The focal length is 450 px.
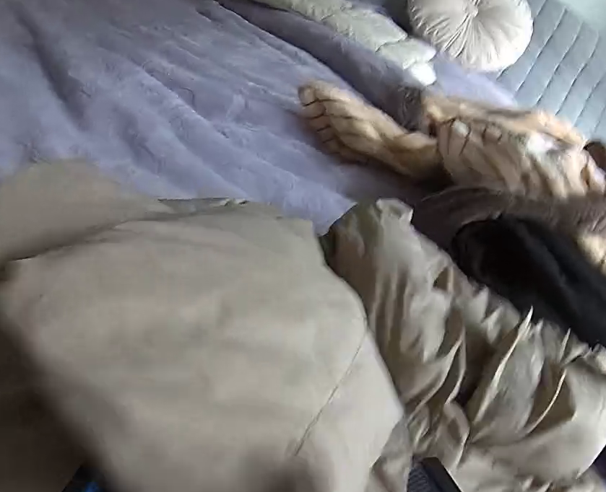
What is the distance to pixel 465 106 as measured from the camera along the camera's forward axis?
1.849 ft

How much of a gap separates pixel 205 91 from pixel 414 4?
1040 mm

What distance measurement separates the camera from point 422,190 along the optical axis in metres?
0.435

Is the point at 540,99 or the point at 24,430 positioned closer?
the point at 24,430

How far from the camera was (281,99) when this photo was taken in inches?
18.83

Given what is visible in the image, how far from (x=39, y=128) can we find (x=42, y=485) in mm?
264

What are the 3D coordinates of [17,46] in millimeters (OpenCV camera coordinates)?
(-288, -235, 374)

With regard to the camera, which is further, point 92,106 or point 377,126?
point 377,126

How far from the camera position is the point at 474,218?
1.186ft

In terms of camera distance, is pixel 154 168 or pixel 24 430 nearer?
pixel 24 430

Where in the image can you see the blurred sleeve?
(199,376)

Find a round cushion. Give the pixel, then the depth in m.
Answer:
(470, 19), 1.132 m

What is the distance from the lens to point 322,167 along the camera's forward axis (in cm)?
38.4

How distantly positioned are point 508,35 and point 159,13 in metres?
0.985

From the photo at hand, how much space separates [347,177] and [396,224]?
145 mm

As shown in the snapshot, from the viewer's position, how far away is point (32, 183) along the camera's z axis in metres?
0.196

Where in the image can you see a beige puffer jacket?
[452, 361]

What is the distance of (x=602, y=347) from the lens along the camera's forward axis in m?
0.304

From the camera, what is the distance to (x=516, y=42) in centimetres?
112.3

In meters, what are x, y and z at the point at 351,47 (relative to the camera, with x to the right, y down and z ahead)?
(0.092, -0.362, 0.750)
